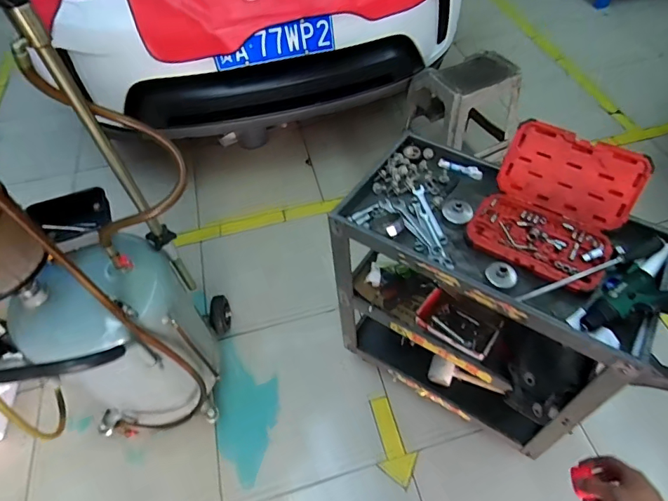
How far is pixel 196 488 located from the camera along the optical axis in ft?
4.572

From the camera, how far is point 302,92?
1930 millimetres

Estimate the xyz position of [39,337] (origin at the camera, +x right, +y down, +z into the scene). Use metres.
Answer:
(-0.675, 0.202, 1.069)

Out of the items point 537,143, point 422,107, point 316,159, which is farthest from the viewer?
point 316,159

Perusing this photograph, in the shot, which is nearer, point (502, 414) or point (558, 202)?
point (558, 202)

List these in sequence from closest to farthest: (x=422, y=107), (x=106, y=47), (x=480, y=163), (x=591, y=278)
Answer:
1. (x=591, y=278)
2. (x=480, y=163)
3. (x=106, y=47)
4. (x=422, y=107)

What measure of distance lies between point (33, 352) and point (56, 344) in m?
0.046

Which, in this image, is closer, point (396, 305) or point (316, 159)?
point (396, 305)

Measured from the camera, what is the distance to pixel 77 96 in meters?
0.827

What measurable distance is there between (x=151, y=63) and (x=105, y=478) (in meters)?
1.335

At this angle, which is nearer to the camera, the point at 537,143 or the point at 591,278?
the point at 591,278

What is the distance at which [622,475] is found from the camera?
1.937 feet

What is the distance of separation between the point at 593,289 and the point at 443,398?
67.6 centimetres

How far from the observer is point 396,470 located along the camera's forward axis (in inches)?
54.79

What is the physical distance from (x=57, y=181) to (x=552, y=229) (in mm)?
2254

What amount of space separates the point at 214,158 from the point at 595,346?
1930mm

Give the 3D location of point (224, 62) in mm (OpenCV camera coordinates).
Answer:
(-372, -645, 1543)

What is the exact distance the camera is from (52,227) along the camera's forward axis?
3.650ft

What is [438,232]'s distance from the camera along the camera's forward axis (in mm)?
1018

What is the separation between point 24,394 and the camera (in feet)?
5.434

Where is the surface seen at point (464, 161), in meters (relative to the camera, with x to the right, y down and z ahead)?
(0.345, -0.234, 1.143)

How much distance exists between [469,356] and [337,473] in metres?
0.635

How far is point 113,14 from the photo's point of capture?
1446 mm
